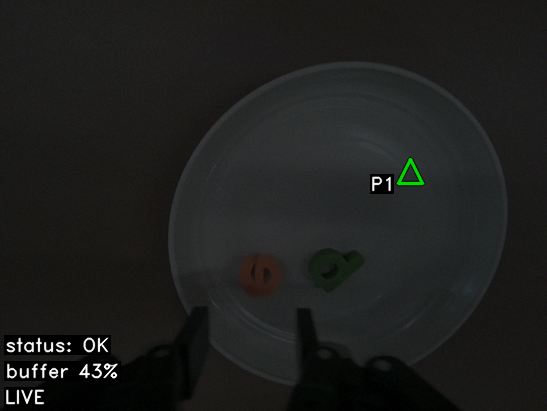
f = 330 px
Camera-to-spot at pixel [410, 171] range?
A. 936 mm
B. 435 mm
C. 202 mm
C
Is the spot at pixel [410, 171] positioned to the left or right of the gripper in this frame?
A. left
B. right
B
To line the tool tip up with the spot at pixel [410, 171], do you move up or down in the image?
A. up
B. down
A
